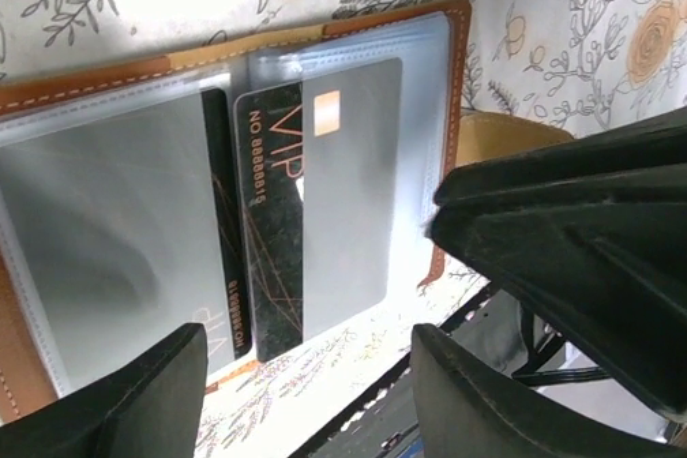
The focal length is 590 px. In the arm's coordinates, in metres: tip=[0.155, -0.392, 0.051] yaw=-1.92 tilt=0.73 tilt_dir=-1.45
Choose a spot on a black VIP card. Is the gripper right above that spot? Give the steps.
Black VIP card: pixel (270, 222)
Where the gripper would land: (255, 282)
Offset right in the image ~ 0.006 m
Offset up in the image ~ 0.017 m
Image right, in the arm's axes = (cos(yaw), sin(yaw)) = (cos(-1.92), sin(-1.92)) = (-0.342, -0.940)
Image up, in the arm's axes = (-sin(yaw), cos(yaw)) = (0.940, -0.342)
Move = offset right * image right + offset up * image up = 0.006 * (-0.342, -0.940) + 0.017 * (0.940, -0.342) = (0.014, -0.011) m
Target = tip + move = (0.155, -0.392) + (0.014, -0.011) = (0.169, -0.403) m
Distance to move = sqrt(0.014**2 + (-0.011)**2) = 0.018 m
Lined up (within 0.02 m)? 0.018 < 0.02, so yes
